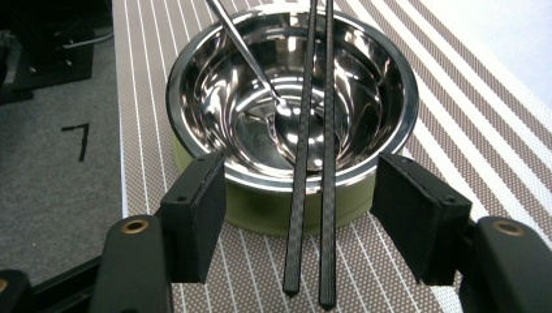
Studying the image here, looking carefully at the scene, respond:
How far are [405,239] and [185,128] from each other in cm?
10.8

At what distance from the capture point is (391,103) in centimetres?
16.0

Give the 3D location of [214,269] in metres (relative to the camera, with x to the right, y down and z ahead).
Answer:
(-0.034, 0.062, 0.156)

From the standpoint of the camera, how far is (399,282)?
15.0 centimetres

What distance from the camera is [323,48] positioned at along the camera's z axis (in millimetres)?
195

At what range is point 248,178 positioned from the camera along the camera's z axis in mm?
128

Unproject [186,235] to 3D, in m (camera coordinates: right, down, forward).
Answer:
(-0.022, 0.019, 0.070)

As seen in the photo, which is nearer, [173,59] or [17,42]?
[173,59]

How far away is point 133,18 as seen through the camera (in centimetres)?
27.0

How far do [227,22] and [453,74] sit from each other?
0.596 ft

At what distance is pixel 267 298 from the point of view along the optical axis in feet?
0.488

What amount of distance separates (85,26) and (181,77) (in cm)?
152.4

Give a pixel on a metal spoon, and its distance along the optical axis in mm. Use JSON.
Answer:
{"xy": [241, 44], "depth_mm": 179}

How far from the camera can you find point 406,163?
0.086m

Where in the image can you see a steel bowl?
(293,98)

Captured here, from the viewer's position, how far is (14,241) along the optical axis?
0.837m

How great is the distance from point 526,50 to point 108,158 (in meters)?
1.080

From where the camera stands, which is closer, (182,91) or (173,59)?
(182,91)

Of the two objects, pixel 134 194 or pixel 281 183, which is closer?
pixel 281 183
